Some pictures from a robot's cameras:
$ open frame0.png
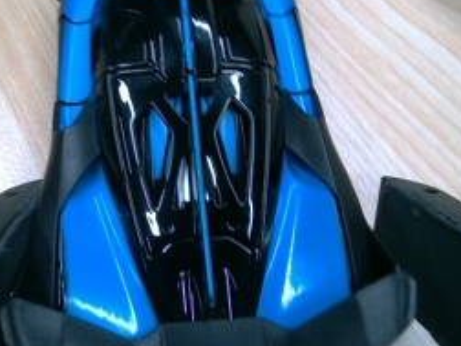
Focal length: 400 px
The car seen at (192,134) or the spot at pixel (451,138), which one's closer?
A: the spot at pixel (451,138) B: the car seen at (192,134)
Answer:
B
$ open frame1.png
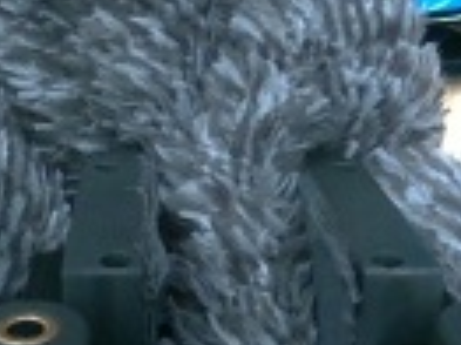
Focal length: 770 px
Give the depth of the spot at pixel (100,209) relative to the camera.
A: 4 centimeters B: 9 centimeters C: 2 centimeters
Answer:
B
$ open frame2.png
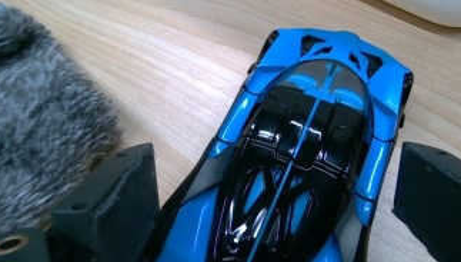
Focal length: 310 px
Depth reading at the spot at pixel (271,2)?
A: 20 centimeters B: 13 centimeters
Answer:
A
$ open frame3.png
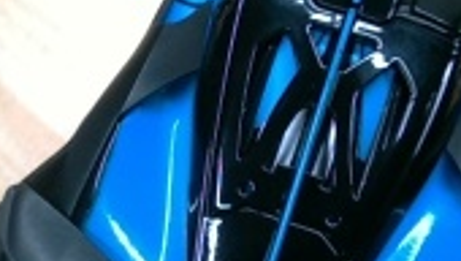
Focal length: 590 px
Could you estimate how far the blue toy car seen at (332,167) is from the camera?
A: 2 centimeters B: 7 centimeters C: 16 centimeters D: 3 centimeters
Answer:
B
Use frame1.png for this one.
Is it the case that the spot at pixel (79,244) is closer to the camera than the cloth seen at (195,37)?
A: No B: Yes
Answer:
B
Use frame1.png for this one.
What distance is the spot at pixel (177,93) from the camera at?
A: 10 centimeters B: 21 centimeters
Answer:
A
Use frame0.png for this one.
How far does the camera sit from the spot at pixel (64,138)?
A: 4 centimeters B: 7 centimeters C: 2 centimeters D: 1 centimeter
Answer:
B
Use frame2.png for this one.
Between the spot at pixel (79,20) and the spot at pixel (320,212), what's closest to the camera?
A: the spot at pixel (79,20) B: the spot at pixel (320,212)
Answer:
B
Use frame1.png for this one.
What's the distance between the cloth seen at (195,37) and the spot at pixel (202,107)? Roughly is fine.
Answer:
1 centimeter
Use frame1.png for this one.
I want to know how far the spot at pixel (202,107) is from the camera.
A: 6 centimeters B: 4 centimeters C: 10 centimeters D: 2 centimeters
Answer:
C
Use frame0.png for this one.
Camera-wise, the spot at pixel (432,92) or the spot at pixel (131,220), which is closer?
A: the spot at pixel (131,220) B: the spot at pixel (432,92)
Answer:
A
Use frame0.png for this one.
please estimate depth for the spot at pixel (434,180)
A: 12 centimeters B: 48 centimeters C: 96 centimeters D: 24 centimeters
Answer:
A
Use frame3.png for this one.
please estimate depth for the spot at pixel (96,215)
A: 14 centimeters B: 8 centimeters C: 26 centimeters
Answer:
B
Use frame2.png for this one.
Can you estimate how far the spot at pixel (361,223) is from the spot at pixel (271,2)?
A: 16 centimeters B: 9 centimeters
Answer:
A
